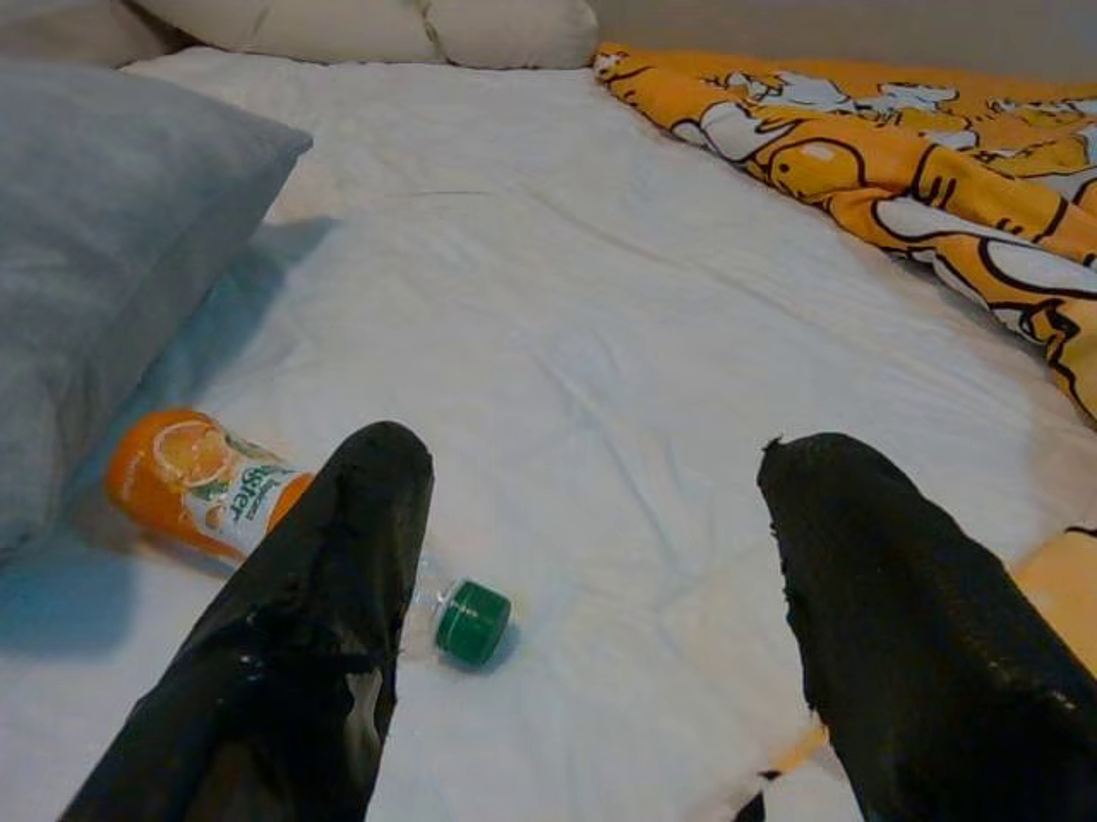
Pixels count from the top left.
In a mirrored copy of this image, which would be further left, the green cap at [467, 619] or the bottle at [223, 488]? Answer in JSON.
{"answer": "the green cap"}

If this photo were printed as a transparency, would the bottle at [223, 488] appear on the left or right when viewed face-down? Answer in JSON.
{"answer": "right"}

